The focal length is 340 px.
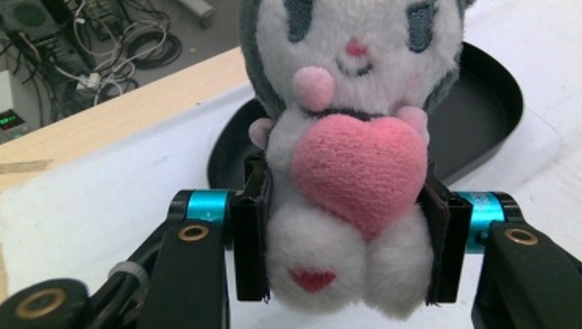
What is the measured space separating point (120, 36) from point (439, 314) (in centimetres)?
172.2

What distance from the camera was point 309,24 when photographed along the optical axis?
0.063 m

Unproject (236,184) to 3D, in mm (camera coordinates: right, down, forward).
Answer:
(-46, 17, 289)

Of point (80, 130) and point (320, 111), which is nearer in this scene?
point (320, 111)

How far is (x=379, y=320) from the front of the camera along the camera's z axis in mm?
232

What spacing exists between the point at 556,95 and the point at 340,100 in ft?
1.240

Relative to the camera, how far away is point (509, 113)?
31.2cm

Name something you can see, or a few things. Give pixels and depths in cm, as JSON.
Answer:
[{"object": "plush toy", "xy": [347, 137], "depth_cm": 5.8}]

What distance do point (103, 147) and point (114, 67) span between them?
130.8 cm

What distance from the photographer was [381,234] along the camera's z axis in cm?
6.4

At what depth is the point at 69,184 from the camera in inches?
12.21

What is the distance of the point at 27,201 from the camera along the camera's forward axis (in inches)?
11.95

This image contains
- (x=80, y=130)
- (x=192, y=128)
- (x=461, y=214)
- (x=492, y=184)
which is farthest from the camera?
(x=80, y=130)

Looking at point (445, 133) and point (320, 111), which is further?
point (445, 133)

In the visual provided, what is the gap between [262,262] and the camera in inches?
2.85

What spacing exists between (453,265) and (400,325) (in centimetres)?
18.5

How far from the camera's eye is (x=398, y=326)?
0.752ft

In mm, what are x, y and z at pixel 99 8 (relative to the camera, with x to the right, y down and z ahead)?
(-823, -671, 1466)
